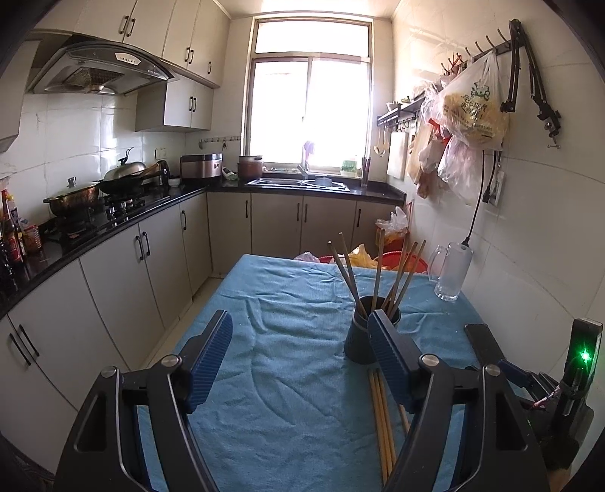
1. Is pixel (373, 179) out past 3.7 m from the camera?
Nope
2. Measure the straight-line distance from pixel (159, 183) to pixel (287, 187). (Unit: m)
1.05 m
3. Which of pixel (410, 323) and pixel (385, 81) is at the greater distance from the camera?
Pixel (385, 81)
